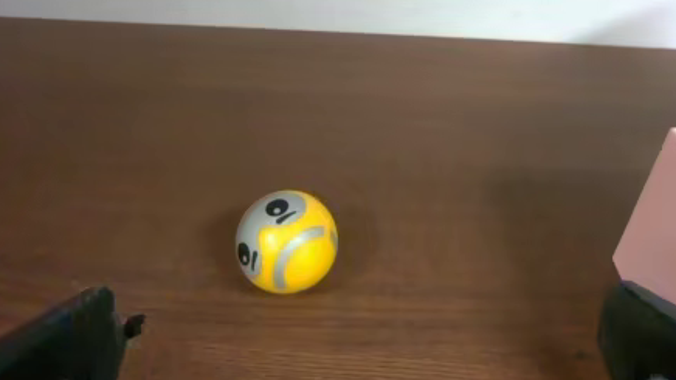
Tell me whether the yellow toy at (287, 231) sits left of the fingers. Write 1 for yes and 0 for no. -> 1
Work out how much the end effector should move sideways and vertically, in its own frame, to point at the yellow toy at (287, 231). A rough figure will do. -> 2in to the left, 4in down
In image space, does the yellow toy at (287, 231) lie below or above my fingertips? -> Above
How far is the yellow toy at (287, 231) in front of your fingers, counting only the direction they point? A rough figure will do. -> About 6in
